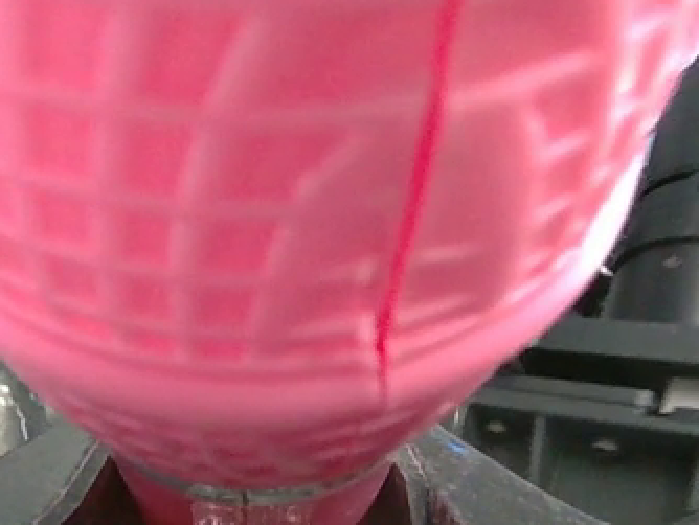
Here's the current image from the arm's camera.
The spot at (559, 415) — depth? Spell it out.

Eight inches

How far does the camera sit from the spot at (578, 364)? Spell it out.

Eight inches

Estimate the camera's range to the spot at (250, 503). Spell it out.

Three inches

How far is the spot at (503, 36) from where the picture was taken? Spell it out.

Two inches

